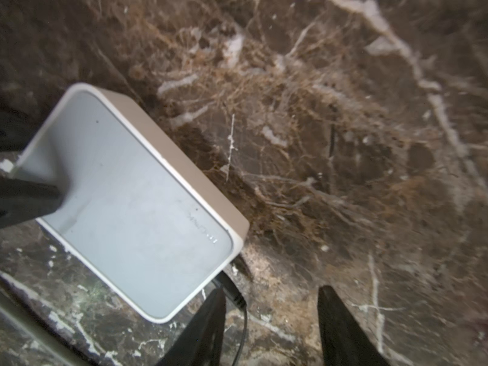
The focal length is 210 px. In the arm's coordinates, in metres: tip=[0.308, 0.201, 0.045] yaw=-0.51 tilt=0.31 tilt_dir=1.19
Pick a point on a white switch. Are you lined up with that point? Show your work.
White switch: at (131, 202)
Going straight down, the gripper lands at: (272, 260)
Offset right in the image ≈ -0.067 m
Offset up in the image ≈ 0.039 m
Image right, in the arm's axes = (cos(yaw), sin(yaw)) = (cos(-0.51), sin(-0.51)) = (0.873, -0.488)
Image up, in the arm's axes = (-sin(yaw), cos(yaw)) = (0.488, 0.873)
Move = offset right × image right + offset up × image up = -0.067 × (0.873, -0.488) + 0.039 × (0.488, 0.873) = (-0.039, 0.067) m
Target = tip + move = (0.308, 0.201) + (-0.039, 0.067) = (0.269, 0.268) m
Distance to move = √((-0.039)² + 0.067²) = 0.078 m
Lined up (within 0.02 m)? 0.078 ≥ 0.02, so no
